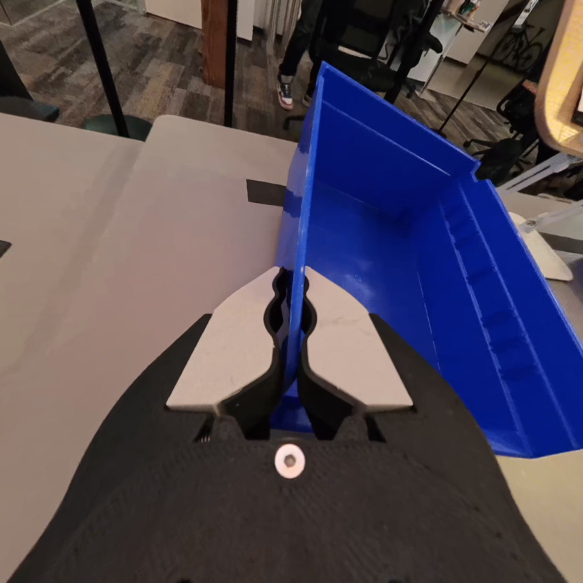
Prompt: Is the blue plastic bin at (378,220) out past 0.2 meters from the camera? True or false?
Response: True

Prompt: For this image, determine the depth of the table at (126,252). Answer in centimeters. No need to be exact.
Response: Approximately 24 centimeters

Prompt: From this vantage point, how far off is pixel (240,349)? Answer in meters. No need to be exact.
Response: Approximately 0.08 meters

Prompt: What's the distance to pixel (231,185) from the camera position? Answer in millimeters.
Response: Approximately 333 millimeters

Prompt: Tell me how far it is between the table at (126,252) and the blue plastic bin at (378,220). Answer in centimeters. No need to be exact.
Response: Approximately 29 centimeters

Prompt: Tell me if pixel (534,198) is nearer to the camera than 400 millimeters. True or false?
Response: False

